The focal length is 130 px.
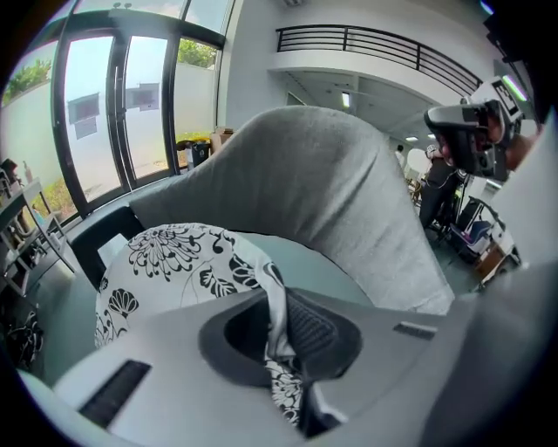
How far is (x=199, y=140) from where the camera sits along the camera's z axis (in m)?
1.76

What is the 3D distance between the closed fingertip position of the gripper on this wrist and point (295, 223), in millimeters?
171

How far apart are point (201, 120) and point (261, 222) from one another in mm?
2785

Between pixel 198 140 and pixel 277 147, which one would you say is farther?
pixel 198 140

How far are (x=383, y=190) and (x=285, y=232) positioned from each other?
0.20 metres

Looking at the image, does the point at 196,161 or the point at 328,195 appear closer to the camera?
the point at 328,195

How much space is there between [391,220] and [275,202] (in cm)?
20.1

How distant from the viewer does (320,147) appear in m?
0.21

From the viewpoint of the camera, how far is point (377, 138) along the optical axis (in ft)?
0.53

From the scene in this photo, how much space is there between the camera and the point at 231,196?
0.24 m

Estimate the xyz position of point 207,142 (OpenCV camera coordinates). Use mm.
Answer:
(-1190, -1392, 1896)

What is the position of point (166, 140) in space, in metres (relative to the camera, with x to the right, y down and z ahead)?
(-1.749, -1.305, 1.494)

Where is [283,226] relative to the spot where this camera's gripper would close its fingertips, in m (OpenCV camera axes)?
(0.005, -0.048, 0.168)

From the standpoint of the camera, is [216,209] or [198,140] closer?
[216,209]

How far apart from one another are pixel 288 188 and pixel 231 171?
0.361 feet

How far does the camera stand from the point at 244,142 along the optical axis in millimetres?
213

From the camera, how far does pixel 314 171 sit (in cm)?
22.4

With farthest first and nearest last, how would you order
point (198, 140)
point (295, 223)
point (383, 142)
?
1. point (198, 140)
2. point (295, 223)
3. point (383, 142)

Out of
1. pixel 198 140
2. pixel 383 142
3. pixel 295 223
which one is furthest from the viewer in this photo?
pixel 198 140

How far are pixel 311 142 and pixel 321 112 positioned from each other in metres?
0.06

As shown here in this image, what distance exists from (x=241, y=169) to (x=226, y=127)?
2.67 metres

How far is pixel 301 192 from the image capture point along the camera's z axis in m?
0.24

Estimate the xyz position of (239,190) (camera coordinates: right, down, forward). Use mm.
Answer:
(-73, -63, 241)

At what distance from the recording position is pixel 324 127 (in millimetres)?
196

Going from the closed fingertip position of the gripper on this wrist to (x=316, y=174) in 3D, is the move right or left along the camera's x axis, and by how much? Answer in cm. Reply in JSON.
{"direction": "right", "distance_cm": 6.3}

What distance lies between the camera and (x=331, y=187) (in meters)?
0.22
